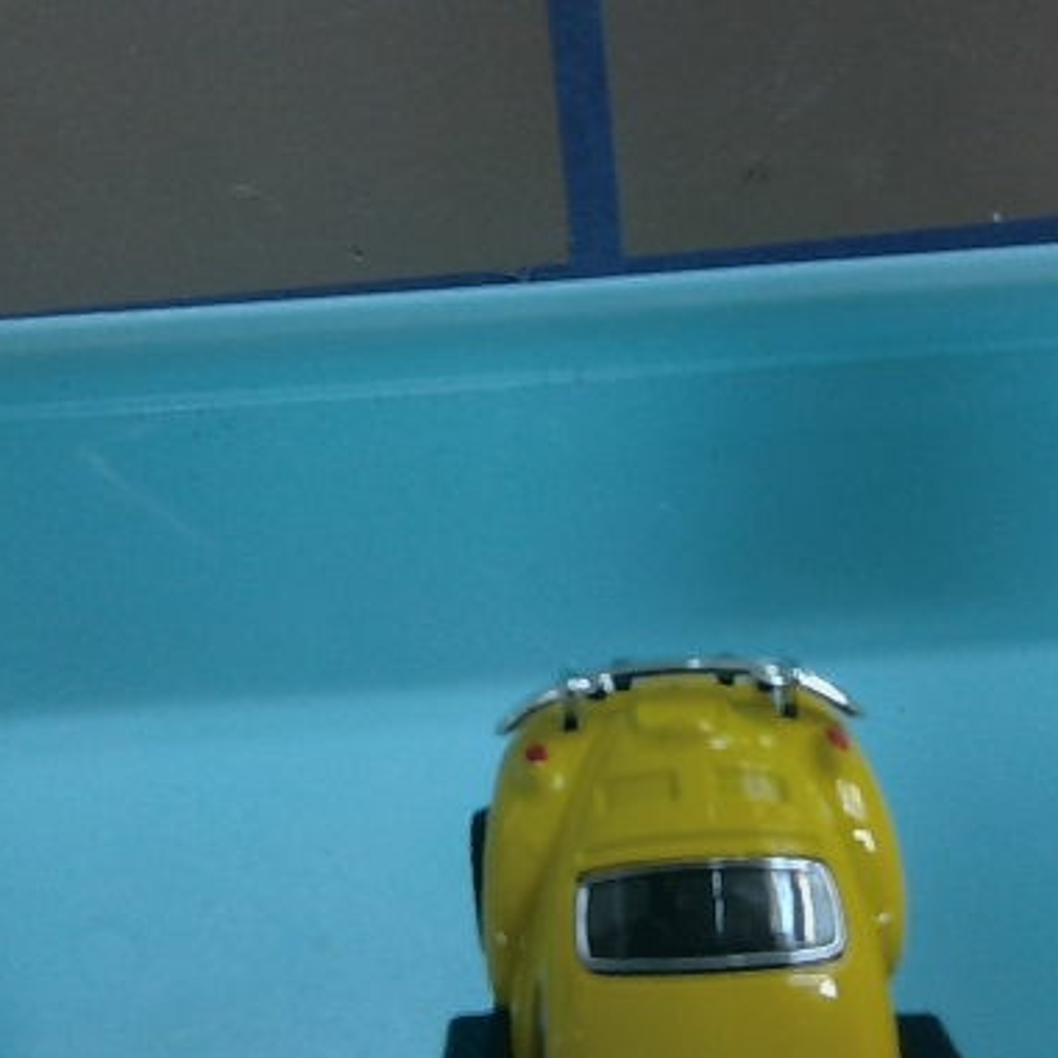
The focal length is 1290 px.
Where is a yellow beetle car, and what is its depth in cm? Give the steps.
Location: (689, 861)
Edge pixels: (491, 975), (889, 975)
Size in pixels = 889 − 491 = 398 px
Physical size ≈ 4.3 cm
Depth = focal length × physical size ÷ size in pixels = 1290 × 4.3 ÷ 398 = 13.9 cm
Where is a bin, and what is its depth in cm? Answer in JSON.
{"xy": [126, 630], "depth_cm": 25.6}
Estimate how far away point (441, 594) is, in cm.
25.5
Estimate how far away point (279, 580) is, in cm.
25.5
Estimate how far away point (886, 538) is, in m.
0.26
